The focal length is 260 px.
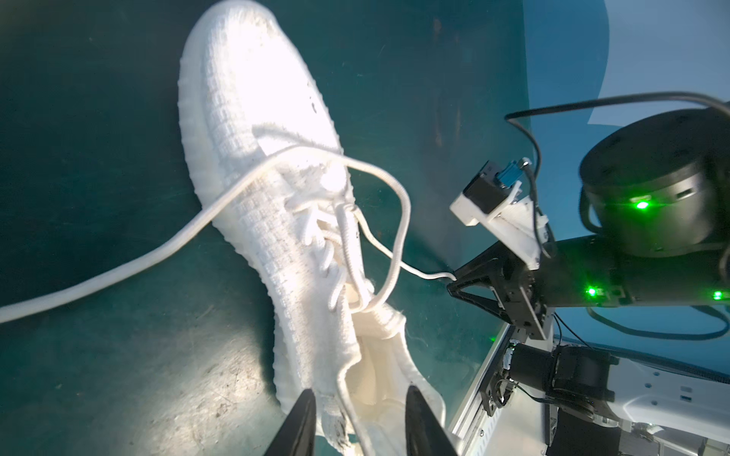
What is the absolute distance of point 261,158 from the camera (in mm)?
122

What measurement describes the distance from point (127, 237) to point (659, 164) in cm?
28.4

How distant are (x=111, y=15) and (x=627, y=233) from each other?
0.991ft

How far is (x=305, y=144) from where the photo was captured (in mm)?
144

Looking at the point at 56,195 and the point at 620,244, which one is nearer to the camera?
the point at 56,195

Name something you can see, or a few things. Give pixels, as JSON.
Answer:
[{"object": "loose strand", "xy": [401, 220]}]

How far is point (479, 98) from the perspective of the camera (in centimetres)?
34.3

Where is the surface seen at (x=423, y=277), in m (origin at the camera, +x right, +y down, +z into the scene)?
(0.071, 0.030, 0.283)

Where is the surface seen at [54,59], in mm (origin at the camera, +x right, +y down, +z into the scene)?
(-123, -72, 103)

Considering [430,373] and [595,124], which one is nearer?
[430,373]

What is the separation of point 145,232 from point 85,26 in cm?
8.3

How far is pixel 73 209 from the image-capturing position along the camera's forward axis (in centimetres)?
10.9

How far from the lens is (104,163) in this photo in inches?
4.50

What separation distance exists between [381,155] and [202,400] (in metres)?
0.209

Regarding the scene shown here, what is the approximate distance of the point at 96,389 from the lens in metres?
0.117

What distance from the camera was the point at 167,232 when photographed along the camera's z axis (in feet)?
0.431

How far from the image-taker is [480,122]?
350 mm

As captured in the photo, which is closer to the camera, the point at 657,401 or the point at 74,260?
the point at 74,260
